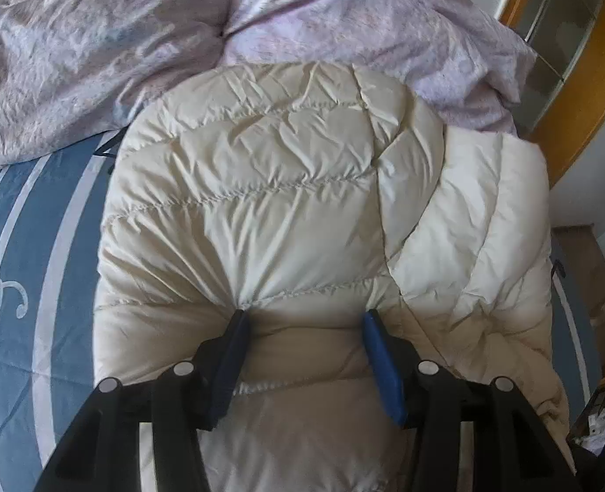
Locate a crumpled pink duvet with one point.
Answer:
(68, 53)

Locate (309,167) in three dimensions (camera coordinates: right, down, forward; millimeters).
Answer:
(3, -33, 109)

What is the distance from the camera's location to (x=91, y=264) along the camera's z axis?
19.1cm

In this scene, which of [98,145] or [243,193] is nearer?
[243,193]

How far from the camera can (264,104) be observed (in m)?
0.113

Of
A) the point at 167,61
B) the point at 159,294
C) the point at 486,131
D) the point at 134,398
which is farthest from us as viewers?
the point at 486,131

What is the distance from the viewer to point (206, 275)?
0.112m

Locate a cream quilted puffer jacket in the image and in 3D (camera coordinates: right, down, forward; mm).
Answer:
(265, 184), at (-15, -25, 109)

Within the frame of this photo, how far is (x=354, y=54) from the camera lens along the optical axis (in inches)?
10.63

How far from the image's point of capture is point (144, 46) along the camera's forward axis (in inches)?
9.14

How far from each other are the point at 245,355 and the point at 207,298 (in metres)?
0.031

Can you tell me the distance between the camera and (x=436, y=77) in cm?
28.8

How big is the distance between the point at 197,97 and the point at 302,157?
6.4 centimetres

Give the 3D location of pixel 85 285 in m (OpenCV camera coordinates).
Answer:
(-0.191, 0.033, 0.180)

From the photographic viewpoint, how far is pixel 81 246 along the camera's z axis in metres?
0.198

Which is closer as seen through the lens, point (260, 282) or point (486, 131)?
point (260, 282)

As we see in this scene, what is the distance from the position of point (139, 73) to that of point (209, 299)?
1.042 ft

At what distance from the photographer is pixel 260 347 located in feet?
0.354
